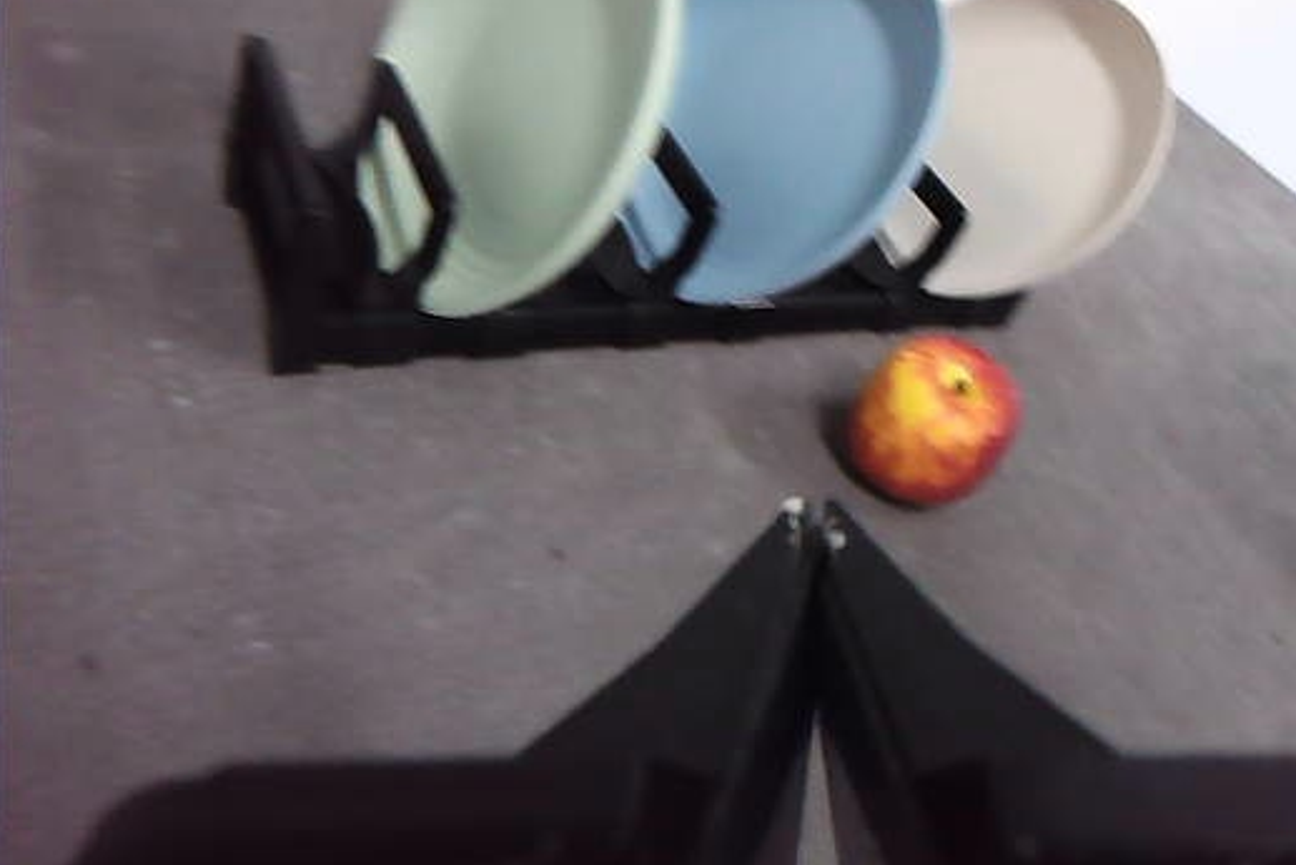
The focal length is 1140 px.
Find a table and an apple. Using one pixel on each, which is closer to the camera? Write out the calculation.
Table: at (297, 537), depth ≈ 38.5 cm
Apple: at (933, 422), depth ≈ 47.4 cm
Comparison: 38.5 < 47.4
Closer: table
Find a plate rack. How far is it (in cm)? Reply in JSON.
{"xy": [307, 244], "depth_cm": 40.8}
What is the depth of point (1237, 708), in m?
0.496
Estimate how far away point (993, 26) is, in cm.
66.7
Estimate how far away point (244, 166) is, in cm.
48.3
